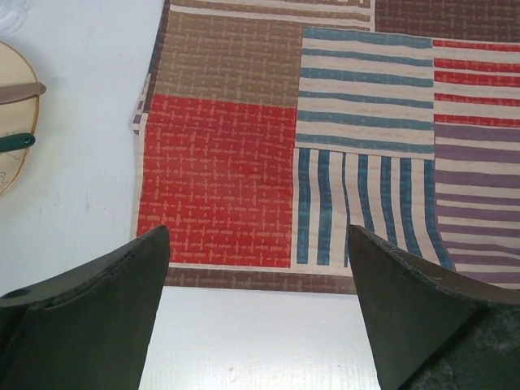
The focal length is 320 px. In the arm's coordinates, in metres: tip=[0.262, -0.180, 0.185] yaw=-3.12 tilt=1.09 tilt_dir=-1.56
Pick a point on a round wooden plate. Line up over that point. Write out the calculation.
Round wooden plate: pixel (19, 117)
Going straight down, the gripper lands at: (256, 249)
Offset right in the image ≈ -0.241 m
Offset up in the image ≈ 0.133 m
Image right, in the arm's axes = (cos(yaw), sin(yaw)) = (cos(-3.12), sin(-3.12)) = (-1.000, -0.022)
Image up, in the arm's axes = (-sin(yaw), cos(yaw)) = (0.022, -1.000)
Move = offset right × image right + offset up × image up = -0.241 × (-1.000, -0.022) + 0.133 × (0.022, -1.000) = (0.244, -0.128) m
New position = tip + move = (0.262, -0.180) + (0.244, -0.128) = (0.506, -0.308) m
Distance to move = √(0.244² + (-0.128)²) = 0.276 m
Lined up before moving (within 0.02 m)? 0.276 ≥ 0.02, so no
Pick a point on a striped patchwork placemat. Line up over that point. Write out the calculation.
Striped patchwork placemat: pixel (295, 121)
Going straight down, the gripper lands at: (256, 249)
Offset right in the image ≈ 0.042 m
Offset up in the image ≈ 0.136 m
Image right, in the arm's axes = (cos(yaw), sin(yaw)) = (cos(-3.12), sin(-3.12)) = (-1.000, -0.022)
Image up, in the arm's axes = (-sin(yaw), cos(yaw)) = (0.022, -1.000)
Move = offset right × image right + offset up × image up = 0.042 × (-1.000, -0.022) + 0.136 × (0.022, -1.000) = (-0.039, -0.137) m
New position = tip + move = (0.262, -0.180) + (-0.039, -0.137) = (0.223, -0.317) m
Distance to move = √((-0.039)² + (-0.137)²) = 0.142 m
Lined up before moving (within 0.02 m)? 0.142 ≥ 0.02, so no
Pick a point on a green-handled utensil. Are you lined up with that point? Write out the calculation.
Green-handled utensil: pixel (13, 142)
Going straight down, the gripper lands at: (256, 249)
Offset right in the image ≈ -0.233 m
Offset up in the image ≈ 0.101 m
Image right, in the arm's axes = (cos(yaw), sin(yaw)) = (cos(-3.12), sin(-3.12)) = (-1.000, -0.022)
Image up, in the arm's axes = (-sin(yaw), cos(yaw)) = (0.022, -1.000)
Move = offset right × image right + offset up × image up = -0.233 × (-1.000, -0.022) + 0.101 × (0.022, -1.000) = (0.235, -0.096) m
New position = tip + move = (0.262, -0.180) + (0.235, -0.096) = (0.497, -0.276) m
Distance to move = √(0.235² + (-0.096)²) = 0.254 m
Lined up (within 0.02 m)? 0.254 ≥ 0.02, so no
